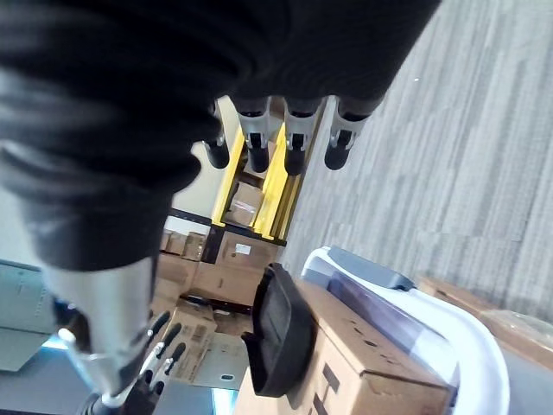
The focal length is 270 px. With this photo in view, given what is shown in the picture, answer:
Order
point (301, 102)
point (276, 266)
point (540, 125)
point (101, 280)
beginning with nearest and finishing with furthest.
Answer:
point (101, 280) → point (301, 102) → point (276, 266) → point (540, 125)

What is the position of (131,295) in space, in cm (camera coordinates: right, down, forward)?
(-4.7, 2.7, 9.8)

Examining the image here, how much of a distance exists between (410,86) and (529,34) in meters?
0.454

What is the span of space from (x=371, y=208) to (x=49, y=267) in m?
1.203

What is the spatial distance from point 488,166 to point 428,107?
40.8 cm

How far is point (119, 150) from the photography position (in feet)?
0.197

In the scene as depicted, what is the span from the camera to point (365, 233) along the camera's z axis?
45.63 inches

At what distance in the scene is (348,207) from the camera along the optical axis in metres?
1.342

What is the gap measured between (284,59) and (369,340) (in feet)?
1.014

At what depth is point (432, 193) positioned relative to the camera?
35.49 inches

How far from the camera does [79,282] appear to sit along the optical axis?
0.084 meters

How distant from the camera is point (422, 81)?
3.677 ft

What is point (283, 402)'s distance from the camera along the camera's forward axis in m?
0.364

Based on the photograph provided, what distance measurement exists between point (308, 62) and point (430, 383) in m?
0.285

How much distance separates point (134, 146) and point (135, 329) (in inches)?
3.50

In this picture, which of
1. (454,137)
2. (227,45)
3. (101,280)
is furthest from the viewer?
(454,137)

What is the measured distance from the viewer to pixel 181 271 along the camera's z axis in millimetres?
1769

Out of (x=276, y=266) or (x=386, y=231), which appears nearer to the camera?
(x=276, y=266)

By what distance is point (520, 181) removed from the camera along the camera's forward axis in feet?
2.162

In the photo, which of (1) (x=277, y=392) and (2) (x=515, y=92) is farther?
(2) (x=515, y=92)

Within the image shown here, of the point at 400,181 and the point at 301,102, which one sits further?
the point at 400,181

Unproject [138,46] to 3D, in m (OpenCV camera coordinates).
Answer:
(-0.024, -0.034, 0.053)

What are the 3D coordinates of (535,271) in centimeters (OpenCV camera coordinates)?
(58.0, 11.1, 57.3)
